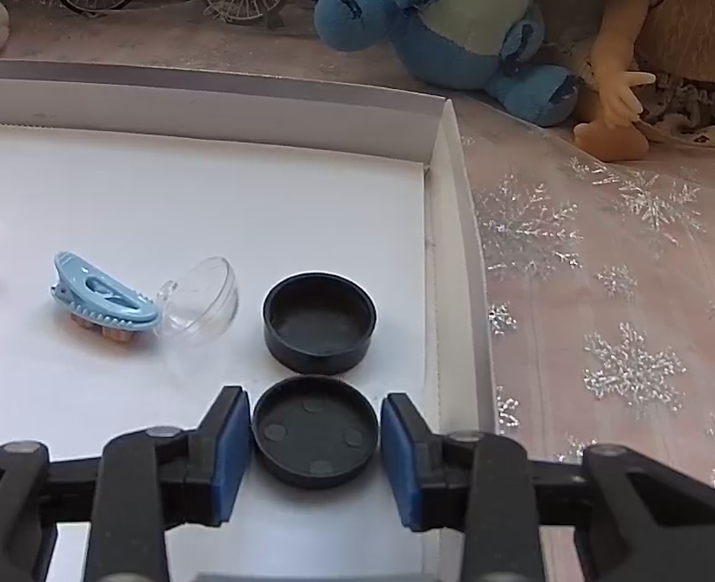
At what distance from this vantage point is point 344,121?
265 mm

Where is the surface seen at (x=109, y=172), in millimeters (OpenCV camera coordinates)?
(-100, -47, 248)

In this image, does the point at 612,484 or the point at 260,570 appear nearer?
the point at 612,484

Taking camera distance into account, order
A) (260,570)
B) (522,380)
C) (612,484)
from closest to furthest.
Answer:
(612,484) < (260,570) < (522,380)

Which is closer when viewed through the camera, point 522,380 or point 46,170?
point 522,380

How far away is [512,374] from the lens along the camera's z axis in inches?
8.01

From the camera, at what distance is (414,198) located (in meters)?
0.26

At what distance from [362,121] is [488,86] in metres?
0.11

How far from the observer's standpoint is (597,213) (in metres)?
0.27

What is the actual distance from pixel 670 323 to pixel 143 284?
0.19 meters

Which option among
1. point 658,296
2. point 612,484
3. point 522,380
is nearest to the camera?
point 612,484

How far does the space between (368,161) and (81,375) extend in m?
0.15

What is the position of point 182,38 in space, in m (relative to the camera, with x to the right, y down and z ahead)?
(-0.106, -0.154, 0.368)

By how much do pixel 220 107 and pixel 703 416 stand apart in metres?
0.22

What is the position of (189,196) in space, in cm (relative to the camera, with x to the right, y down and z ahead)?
(-6.4, -3.6, 24.3)

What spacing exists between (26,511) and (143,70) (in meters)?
0.23

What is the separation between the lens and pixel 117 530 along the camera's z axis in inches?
2.68

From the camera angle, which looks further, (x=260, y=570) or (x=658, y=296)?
(x=658, y=296)

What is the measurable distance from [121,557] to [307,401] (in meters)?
0.12

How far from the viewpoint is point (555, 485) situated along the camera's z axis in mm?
87

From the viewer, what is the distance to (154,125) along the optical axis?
0.27 m

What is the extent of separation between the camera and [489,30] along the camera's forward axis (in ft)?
1.03

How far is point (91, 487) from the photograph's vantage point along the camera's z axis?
8.5 centimetres
